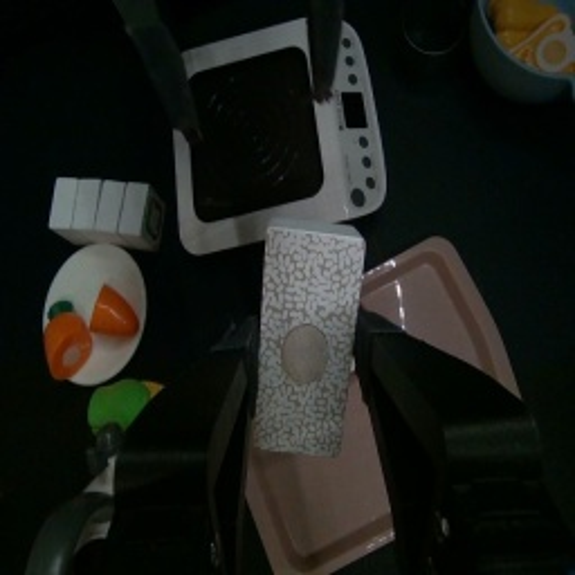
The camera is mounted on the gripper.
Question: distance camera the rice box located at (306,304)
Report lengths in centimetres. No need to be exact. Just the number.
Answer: 13

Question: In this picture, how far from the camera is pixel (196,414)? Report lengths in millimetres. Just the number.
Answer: 80

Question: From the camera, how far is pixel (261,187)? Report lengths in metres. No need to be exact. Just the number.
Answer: 0.34

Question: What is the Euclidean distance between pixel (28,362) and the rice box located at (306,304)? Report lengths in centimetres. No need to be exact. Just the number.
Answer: 35

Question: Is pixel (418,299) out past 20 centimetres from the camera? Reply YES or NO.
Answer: YES

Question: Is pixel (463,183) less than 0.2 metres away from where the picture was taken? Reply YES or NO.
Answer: NO

